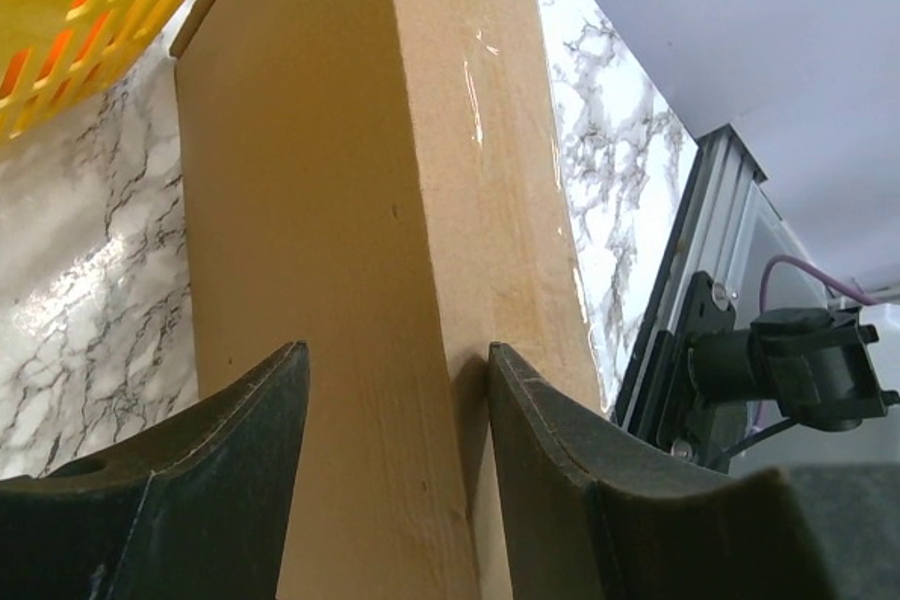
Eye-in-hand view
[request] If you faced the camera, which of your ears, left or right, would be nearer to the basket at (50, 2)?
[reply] right
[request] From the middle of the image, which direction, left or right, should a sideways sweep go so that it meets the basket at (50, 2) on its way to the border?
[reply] left
